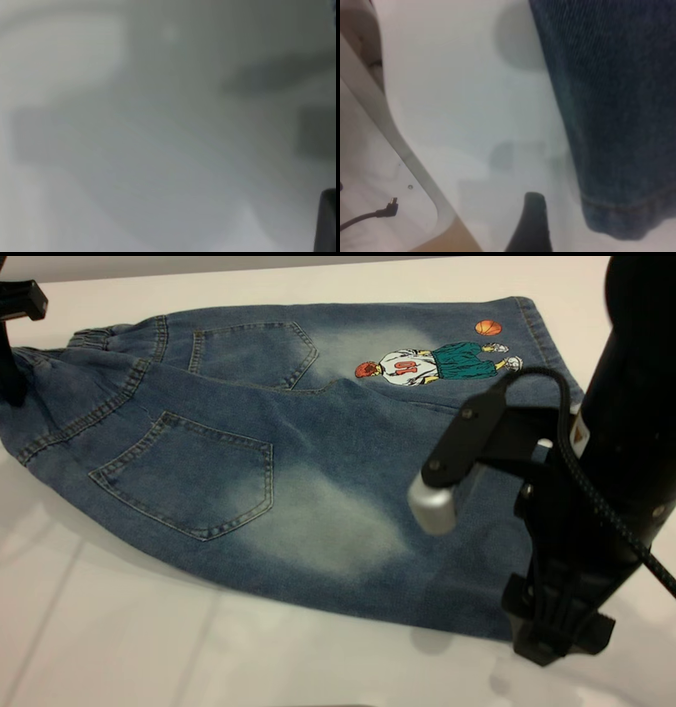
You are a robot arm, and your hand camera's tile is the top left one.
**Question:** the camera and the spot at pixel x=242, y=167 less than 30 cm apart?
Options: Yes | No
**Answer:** Yes

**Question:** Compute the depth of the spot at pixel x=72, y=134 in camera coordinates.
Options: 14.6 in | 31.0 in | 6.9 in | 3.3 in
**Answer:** 6.9 in

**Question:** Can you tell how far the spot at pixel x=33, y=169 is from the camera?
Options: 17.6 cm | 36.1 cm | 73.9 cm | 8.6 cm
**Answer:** 17.6 cm

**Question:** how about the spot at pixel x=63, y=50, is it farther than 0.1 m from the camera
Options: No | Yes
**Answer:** Yes

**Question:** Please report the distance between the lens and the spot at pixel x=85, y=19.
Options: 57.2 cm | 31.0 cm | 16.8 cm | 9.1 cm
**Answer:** 16.8 cm

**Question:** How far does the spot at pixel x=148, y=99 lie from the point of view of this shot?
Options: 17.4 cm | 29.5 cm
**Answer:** 17.4 cm

